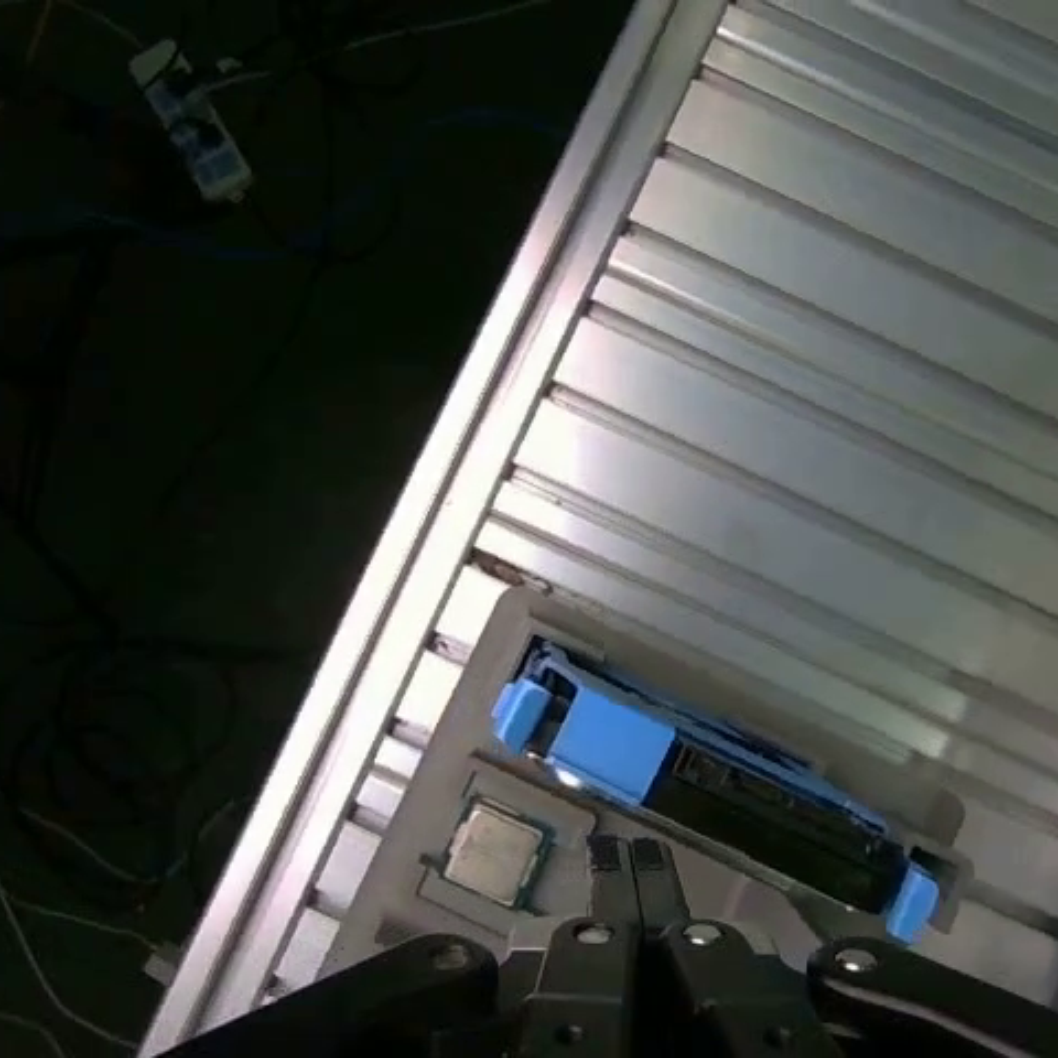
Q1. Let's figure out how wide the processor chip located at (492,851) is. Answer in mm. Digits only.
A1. 37

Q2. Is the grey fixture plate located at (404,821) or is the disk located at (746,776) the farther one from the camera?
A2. grey fixture plate

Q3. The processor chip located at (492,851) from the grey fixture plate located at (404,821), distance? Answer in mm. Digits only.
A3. 40

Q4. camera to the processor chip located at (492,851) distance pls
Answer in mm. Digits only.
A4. 348

